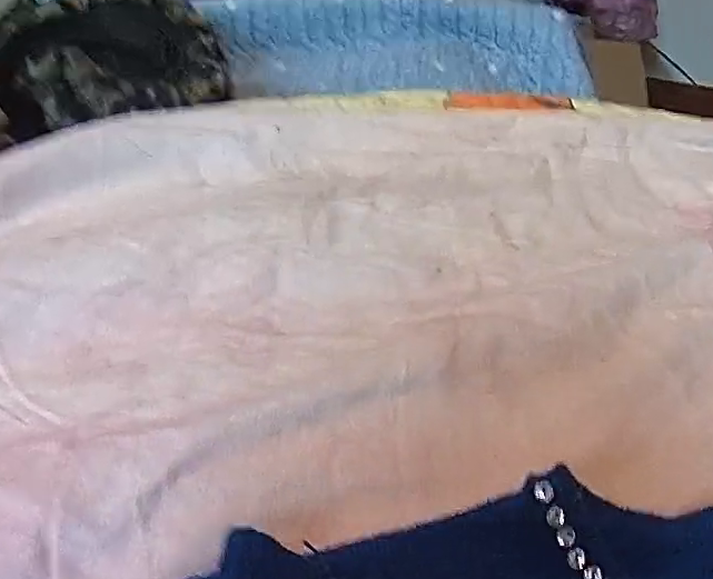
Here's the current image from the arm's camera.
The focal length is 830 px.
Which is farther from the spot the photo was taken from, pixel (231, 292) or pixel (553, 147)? Pixel (553, 147)
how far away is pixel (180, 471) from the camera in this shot 217 millimetres
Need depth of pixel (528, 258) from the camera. 321 millimetres
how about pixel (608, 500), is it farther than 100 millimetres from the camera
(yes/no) Yes
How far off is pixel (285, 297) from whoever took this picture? 293 millimetres
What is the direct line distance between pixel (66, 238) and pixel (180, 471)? 140 millimetres
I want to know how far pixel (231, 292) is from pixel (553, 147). 208 millimetres
